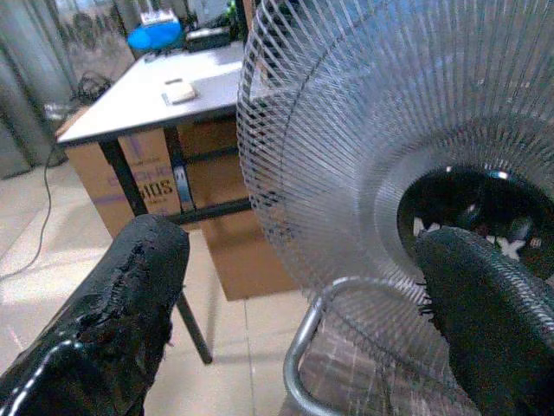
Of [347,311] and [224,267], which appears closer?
[347,311]

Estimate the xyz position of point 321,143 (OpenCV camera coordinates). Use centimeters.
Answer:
(3.0, -4.1, 23.7)

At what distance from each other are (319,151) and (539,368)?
192mm

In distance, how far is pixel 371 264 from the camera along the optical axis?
0.26 meters

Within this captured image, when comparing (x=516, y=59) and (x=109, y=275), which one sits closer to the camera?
(x=109, y=275)

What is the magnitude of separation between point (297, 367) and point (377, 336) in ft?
0.89

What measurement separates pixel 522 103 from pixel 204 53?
93.9cm

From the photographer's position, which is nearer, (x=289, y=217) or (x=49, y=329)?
(x=49, y=329)

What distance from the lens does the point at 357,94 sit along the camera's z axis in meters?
0.21

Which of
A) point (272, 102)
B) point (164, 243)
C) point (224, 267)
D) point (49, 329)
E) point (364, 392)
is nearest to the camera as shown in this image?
point (49, 329)

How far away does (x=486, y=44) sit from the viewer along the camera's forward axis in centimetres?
15.8

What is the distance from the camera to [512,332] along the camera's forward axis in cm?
6.4

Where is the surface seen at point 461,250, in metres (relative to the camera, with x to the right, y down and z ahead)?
(0.043, 0.011, 0.081)

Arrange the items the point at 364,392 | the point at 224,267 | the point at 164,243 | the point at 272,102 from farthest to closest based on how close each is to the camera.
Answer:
the point at 224,267 > the point at 364,392 > the point at 272,102 > the point at 164,243

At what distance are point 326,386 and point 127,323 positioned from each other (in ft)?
1.61

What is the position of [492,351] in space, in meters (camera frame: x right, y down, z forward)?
(0.043, 0.029, 0.070)

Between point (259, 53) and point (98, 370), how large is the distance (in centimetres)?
21.5

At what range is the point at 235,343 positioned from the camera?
967 millimetres

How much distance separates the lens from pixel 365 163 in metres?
0.23

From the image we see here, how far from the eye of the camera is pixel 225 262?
1.00 meters

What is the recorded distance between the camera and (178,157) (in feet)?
2.52

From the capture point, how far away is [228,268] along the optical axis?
1.01 m

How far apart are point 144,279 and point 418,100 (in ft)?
0.57
